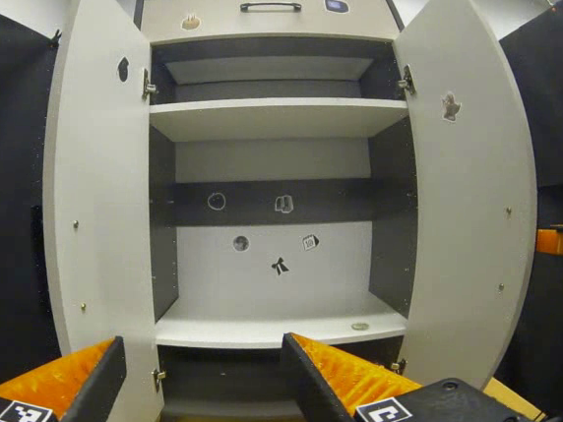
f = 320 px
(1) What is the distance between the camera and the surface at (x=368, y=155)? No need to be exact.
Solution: ~76 cm
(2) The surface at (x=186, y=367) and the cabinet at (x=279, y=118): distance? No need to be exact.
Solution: ~67 cm
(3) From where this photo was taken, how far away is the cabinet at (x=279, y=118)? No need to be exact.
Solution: ~56 cm
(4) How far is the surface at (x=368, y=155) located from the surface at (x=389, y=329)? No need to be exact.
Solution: ~45 cm
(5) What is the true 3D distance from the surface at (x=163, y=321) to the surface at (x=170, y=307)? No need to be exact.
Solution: ~9 cm
